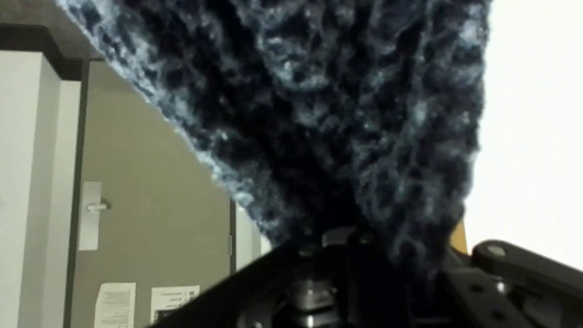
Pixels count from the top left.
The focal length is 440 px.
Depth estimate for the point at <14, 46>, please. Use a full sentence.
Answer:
The distance from the camera to the point at <14, 46> is 2.46 m.
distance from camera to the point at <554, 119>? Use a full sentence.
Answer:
From the viewpoint of this photo, the point at <554, 119> is 0.67 m away.
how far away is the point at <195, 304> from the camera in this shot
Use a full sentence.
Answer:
The z-distance from the camera to the point at <195, 304> is 0.10 m.
